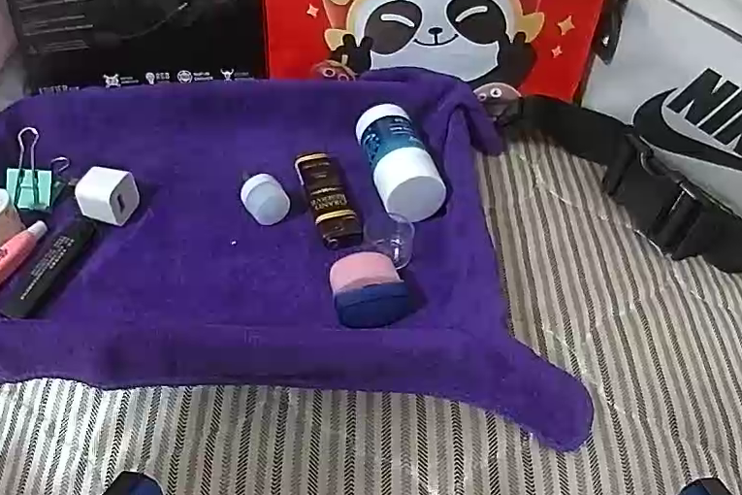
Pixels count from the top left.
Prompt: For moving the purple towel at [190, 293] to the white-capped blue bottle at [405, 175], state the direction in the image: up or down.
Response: up

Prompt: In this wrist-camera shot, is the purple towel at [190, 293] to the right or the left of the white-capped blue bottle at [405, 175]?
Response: left

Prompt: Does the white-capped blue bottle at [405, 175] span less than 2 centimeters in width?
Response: no

